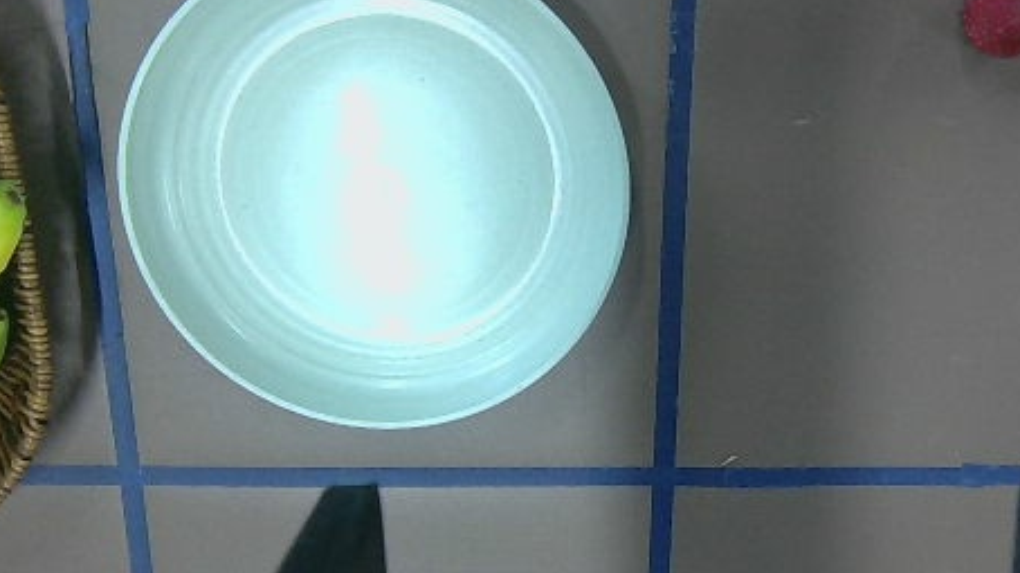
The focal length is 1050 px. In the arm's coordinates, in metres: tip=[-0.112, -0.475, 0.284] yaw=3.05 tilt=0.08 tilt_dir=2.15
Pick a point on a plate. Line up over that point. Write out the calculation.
Plate: pixel (371, 167)
Where the gripper would land: (630, 159)
Gap right in the picture ≈ -0.104 m
Gap up in the picture ≈ -0.001 m
Picture right, in the arm's axes = (cos(yaw), sin(yaw)) = (cos(3.05), sin(3.05)) = (-0.996, 0.091)
Picture up, in the arm's axes = (-sin(yaw), cos(yaw)) = (-0.091, -0.996)
Move = gap right × picture right + gap up × picture up = -0.104 × (-0.996, 0.091) + (-0.001) × (-0.091, -0.996) = (0.104, -0.008) m
New position = tip + move = (-0.112, -0.475) + (0.104, -0.008) = (-0.008, -0.483) m
Length of the move = √(0.104² + (-0.008)²) = 0.104 m
Lined up already (within 0.02 m)? 0.104 ≥ 0.02, so no
